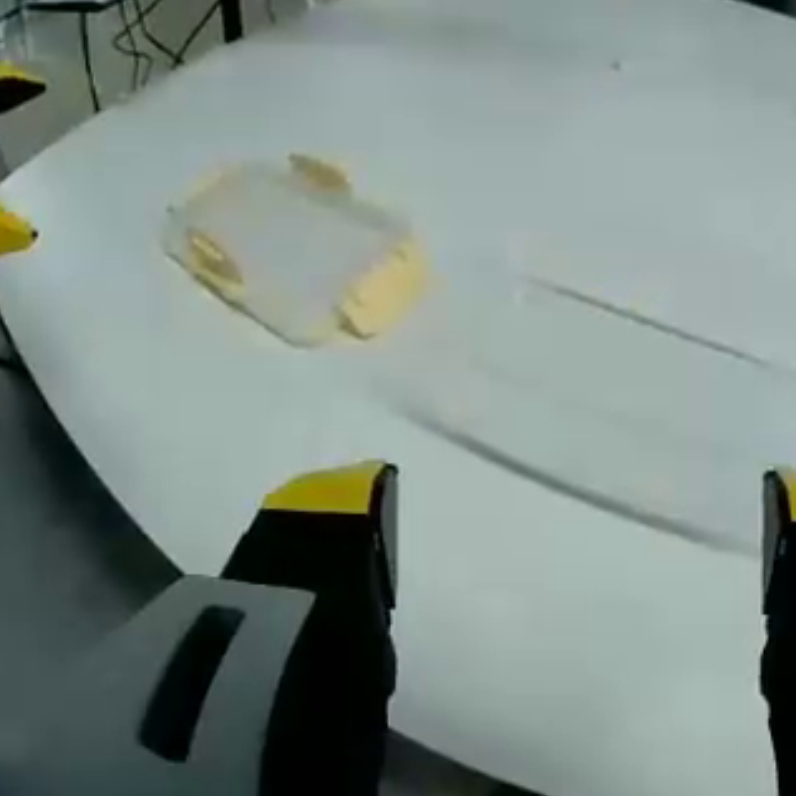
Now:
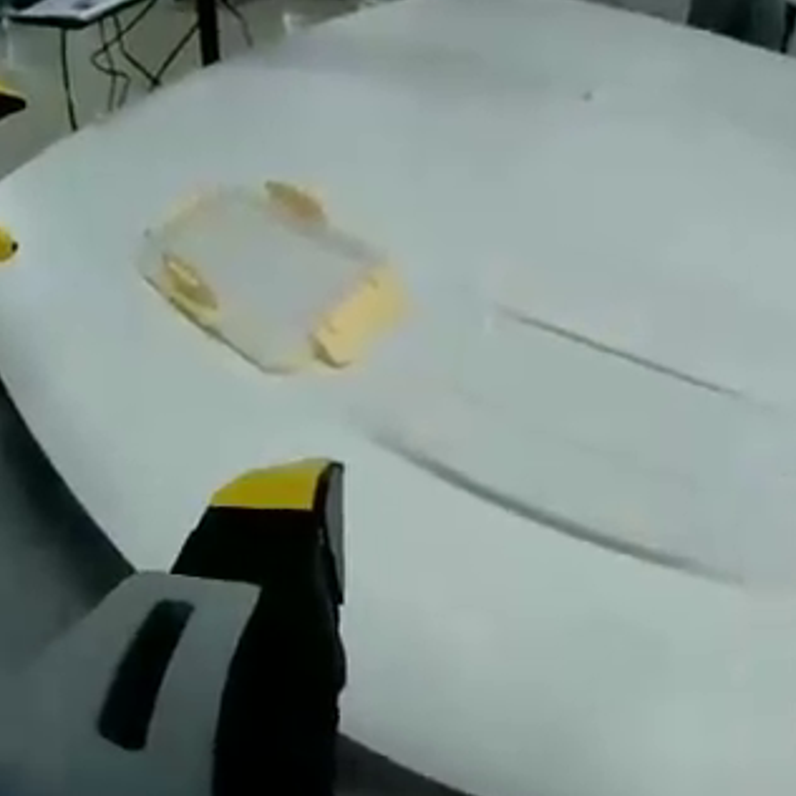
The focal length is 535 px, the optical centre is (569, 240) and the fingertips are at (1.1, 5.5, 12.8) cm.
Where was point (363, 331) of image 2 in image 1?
[391, 303]
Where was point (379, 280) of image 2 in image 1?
[406, 253]
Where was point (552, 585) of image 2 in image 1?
[580, 560]
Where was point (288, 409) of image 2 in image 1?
[315, 383]
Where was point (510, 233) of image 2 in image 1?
[537, 202]
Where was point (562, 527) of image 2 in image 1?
[591, 500]
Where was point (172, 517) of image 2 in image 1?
[199, 496]
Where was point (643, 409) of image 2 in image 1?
[671, 378]
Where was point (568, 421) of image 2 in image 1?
[597, 392]
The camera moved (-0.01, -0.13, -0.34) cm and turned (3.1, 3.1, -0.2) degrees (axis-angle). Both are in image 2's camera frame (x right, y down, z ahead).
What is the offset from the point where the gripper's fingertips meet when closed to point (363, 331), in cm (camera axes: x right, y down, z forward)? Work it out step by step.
Same point in image 1: (391, 303)
Lens distortion: small
Corrected for the turn = (391, 303) rotated by (-3.1, -3.1, 0.2) degrees = (356, 333)
Parallax in x = 356 - 363 = -7 px, too small to triangulate
Depth by eye ~ 27.1 cm
Right of the camera ~ -11.1 cm
Down from the camera ~ 4.9 cm
From the fingertips = (right, down, depth) - fingertips = (-11.1, 4.9, 27.1) - (1.1, 5.5, 12.8) = (-12.2, -0.6, 14.3) cm
Would the fingertips close on that exact spot? no
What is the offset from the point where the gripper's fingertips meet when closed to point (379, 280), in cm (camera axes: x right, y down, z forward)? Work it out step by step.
Same point in image 1: (406, 253)
Lens distortion: small
Corrected for the turn = (406, 253) rotated by (-3.1, -3.1, 0.2) degrees = (373, 282)
Parallax in x = 373 - 379 = -6 px, too small to triangulate
Depth by eye ~ 29.7 cm
Right of the camera ~ -11.1 cm
Down from the camera ~ 2.3 cm
From the fingertips = (right, down, depth) - fingertips = (-11.1, 2.3, 29.7) - (1.1, 5.5, 12.8) = (-12.2, -3.2, 16.9) cm
Would the fingertips close on that exact spot? no
